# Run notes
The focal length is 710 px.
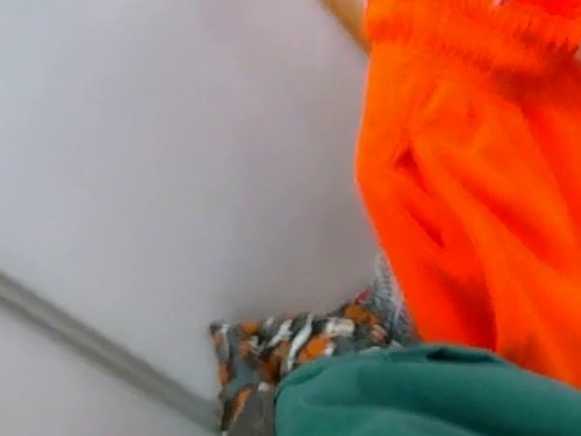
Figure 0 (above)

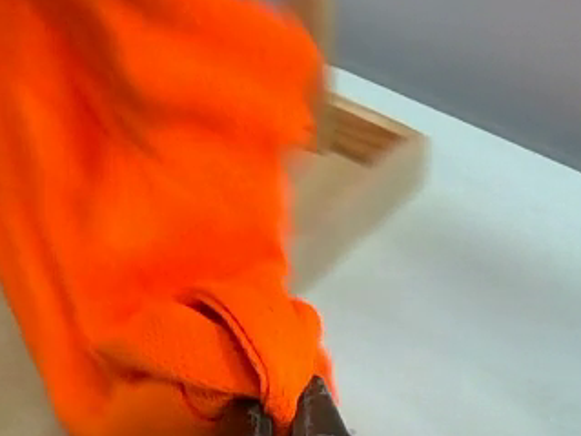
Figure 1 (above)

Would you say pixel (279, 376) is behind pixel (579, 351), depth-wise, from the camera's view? No
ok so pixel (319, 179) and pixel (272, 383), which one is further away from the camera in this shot Pixel (319, 179)
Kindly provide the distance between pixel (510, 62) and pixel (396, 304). 319 mm
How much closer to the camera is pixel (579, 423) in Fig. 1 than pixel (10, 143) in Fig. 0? 274 mm
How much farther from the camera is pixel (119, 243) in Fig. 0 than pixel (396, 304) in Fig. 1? 272 mm
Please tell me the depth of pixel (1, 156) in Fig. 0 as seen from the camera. 743 mm
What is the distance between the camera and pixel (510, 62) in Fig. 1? 736 mm
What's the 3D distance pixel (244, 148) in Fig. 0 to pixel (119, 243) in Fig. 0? 184 mm
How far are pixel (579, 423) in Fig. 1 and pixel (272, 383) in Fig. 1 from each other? 412 mm
